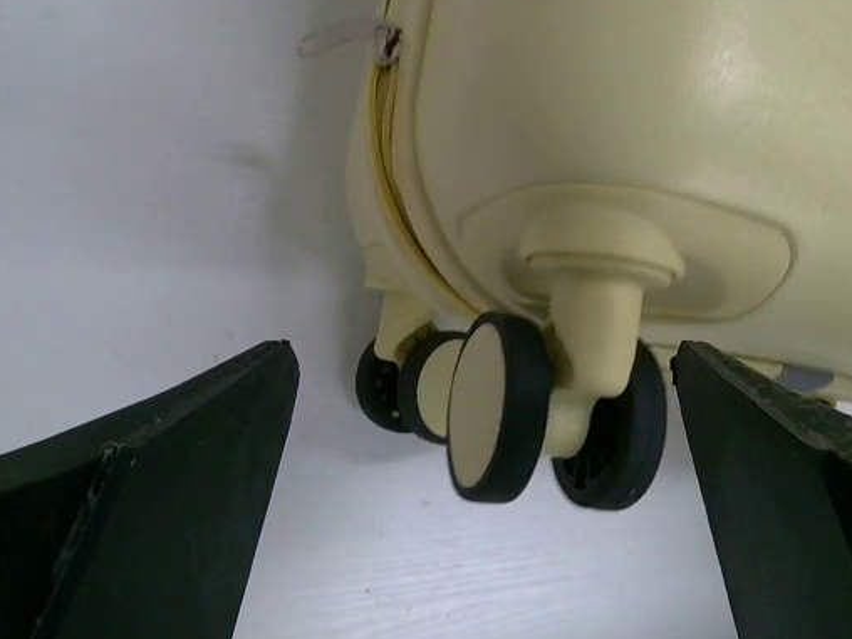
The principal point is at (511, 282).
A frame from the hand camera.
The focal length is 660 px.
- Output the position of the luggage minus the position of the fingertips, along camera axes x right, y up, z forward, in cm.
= [5.0, 5.5, -0.7]
